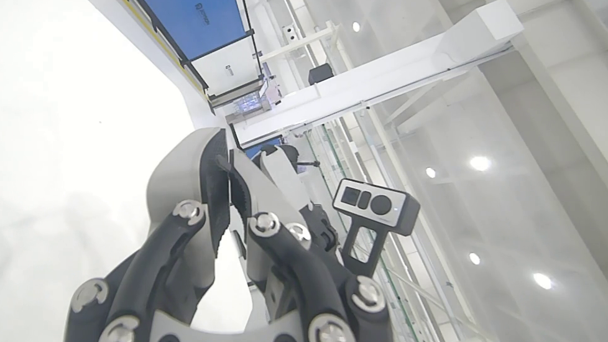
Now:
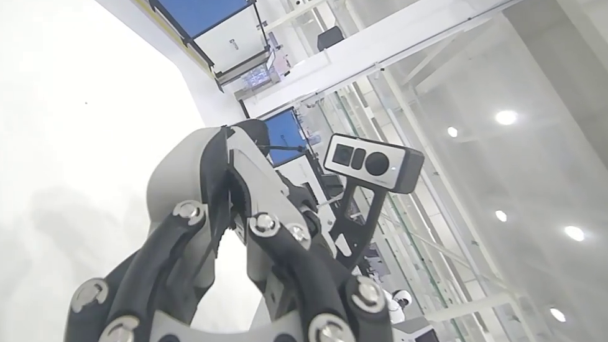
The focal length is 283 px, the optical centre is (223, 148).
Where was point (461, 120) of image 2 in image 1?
[439, 162]
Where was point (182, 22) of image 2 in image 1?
[181, 45]
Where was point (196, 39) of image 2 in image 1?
[193, 62]
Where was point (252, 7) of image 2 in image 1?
[249, 37]
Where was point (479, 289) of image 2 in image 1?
[453, 332]
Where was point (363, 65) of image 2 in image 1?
[350, 102]
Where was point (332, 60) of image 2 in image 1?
[321, 94]
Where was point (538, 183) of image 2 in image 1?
[510, 228]
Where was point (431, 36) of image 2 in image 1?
[413, 82]
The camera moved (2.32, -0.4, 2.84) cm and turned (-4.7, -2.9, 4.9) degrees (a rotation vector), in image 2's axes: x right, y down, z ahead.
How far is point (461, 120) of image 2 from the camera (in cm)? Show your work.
In image 1: (439, 162)
Lens distortion: small
With the camera's turn undone = (439, 162) rotated by (4.7, 2.9, -4.9) degrees = (462, 119)
Shift in x = 462 - 461 = 1 px, too small to triangulate
Depth ≈ 344.6 cm
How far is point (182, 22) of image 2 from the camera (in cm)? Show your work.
In image 1: (181, 45)
Lens distortion: small
With the camera's turn undone = (181, 45) rotated by (4.7, 2.9, -4.9) degrees = (185, 22)
Shift in x = 185 - 182 = 3 px, too small to triangulate
Depth ≈ 263.5 cm
